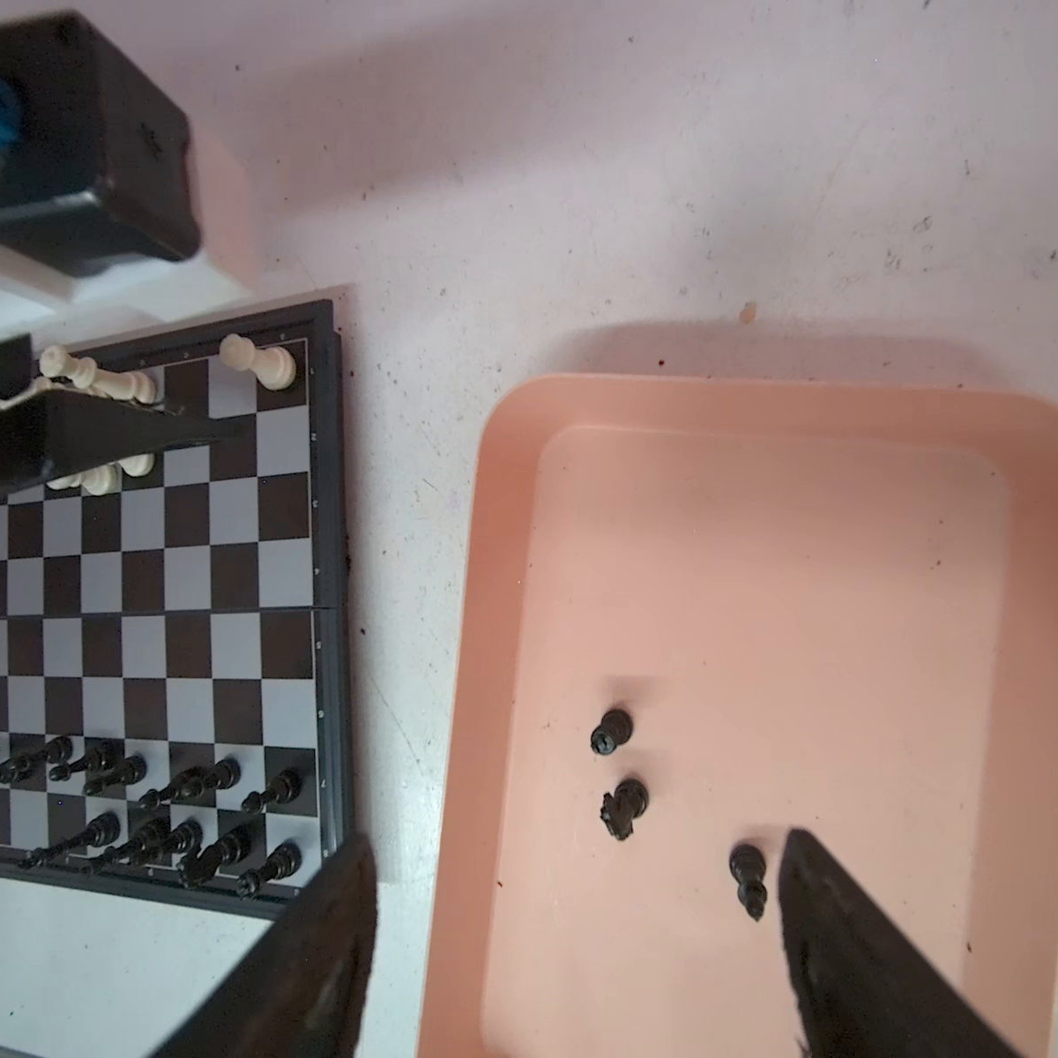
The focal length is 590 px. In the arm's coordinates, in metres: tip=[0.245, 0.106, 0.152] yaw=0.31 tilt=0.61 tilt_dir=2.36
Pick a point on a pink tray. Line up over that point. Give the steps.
Pink tray: pixel (763, 549)
Where the gripper would land: (678, 693)
Gap right in the image ≈ 0.032 m
Gap up in the image ≈ 0.051 m
Image right, in the arm's axes = (cos(yaw), sin(yaw)) = (cos(0.31), sin(0.31)) = (0.952, 0.305)
Image up, in the arm's axes = (-sin(yaw), cos(yaw)) = (-0.305, 0.952)
Move = gap right * image right + gap up * image up = 0.032 * (0.952, 0.305) + 0.051 * (-0.305, 0.952) = (0.015, 0.058) m
Target = tip + move = (0.245, 0.106) + (0.015, 0.058) = (0.260, 0.164) m
Length of the move = sqrt(0.015^2 + 0.058^2) = 0.060 m
Lined up already (within 0.02 m)? 0.060 >= 0.02, so no
